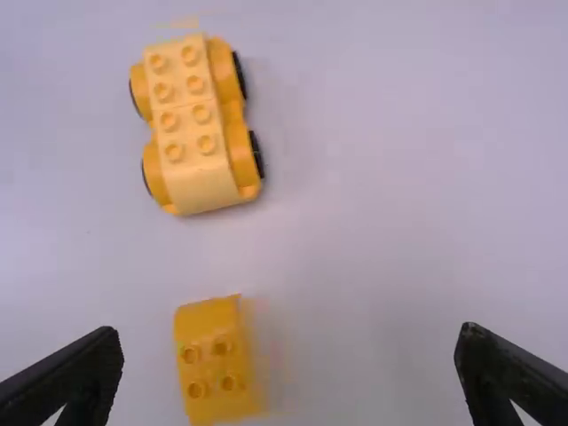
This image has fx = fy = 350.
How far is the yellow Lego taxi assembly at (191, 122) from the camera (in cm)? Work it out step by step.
Real span: about 8.7 cm
Endpoints: (174, 41), (211, 209)
Span in pixels = sqrt((211 - 174)^2 + (209 - 41)^2) = 172 px
Depth = focal length * real span / span in pixels = 350 * 8.7 / 172 = 17.7 cm
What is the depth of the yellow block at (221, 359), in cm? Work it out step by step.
Real span: about 3.4 cm
Endpoints: (178, 368), (249, 354)
Span in pixels = sqrt((249 - 178)^2 + (368 - 354)^2) = 72 px
Depth = focal length * real span / span in pixels = 350 * 3.4 / 72 = 16.5 cm
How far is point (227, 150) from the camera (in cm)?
16.8
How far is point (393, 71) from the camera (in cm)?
20.6
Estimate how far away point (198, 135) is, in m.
0.163
